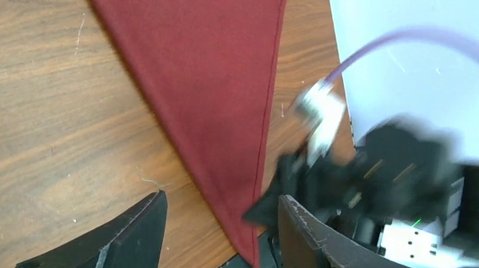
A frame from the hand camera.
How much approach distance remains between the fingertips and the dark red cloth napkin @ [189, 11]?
338 mm

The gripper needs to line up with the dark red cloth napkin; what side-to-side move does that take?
Left by 55 mm

